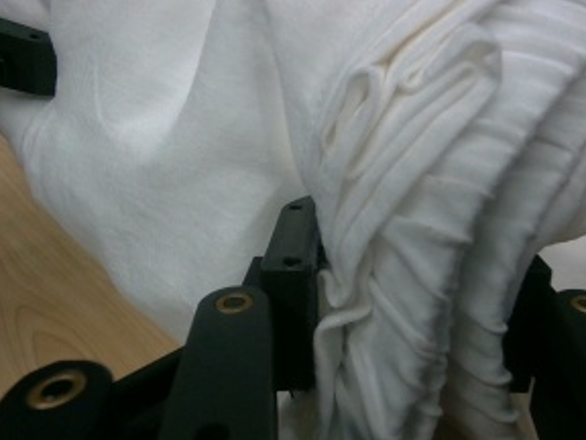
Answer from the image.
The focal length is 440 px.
Depth-wise, the spot at pixel (100, 237) or the spot at pixel (66, 80): which comes first? Answer in a sentence.
Answer:
The spot at pixel (100, 237) is nearer.
what depth is the spot at pixel (271, 56) at
Measure in cm. Tell me briefly.
Answer:
Estimated at 9.2 centimeters.
If I drew a straight line from the cloth located at (399, 161) to the spot at pixel (450, 206), how long would it be? Measure in cm. Tell me briefly. If it isn't there, say "absent".
Answer:
Straight line: 1.0 centimeters.
